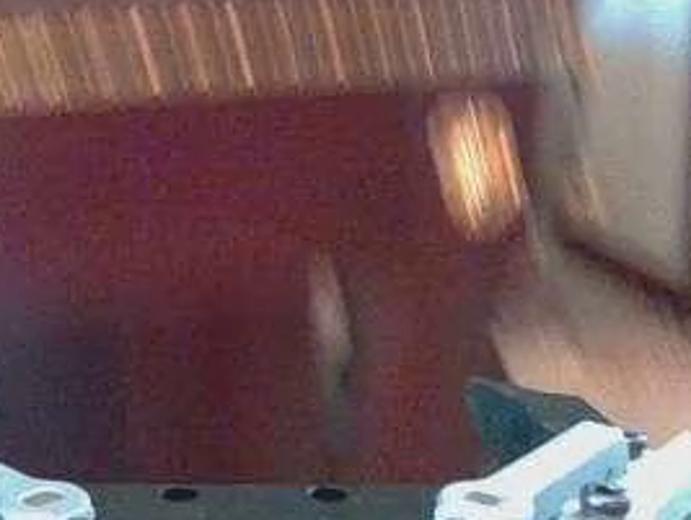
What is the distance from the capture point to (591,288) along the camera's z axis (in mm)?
2385

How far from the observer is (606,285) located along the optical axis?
2379 mm

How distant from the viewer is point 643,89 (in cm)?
218.1

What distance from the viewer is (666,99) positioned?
2.113m

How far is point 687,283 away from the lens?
214.1cm
